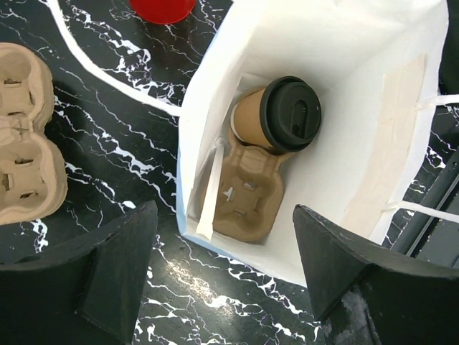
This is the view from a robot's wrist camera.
> gap between jaw tips and the bag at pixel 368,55? Roughly is fine.
Approximately 215 millimetres
> How far is the takeout coffee at pixel 280,118 from the end of the gripper fingers? Roughly is fine.
Approximately 186 millimetres
> The gripper tips — how far from the red cup? Roughly is fine.
Approximately 372 millimetres
